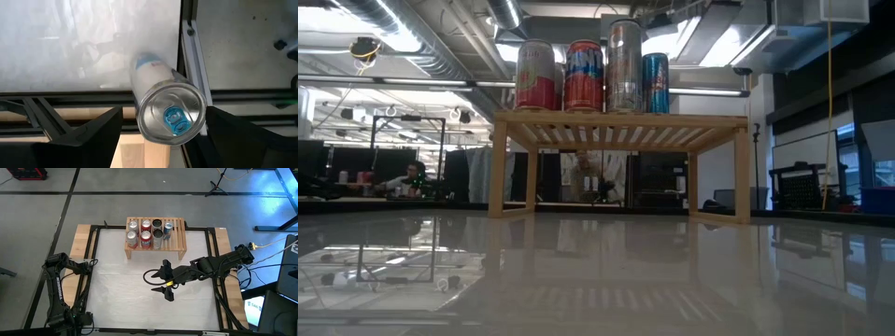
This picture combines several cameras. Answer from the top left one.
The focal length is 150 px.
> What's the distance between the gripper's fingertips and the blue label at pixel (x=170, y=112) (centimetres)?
1.5
